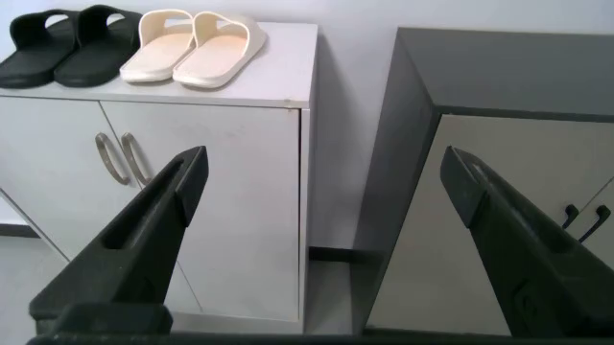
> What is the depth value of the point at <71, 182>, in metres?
0.575
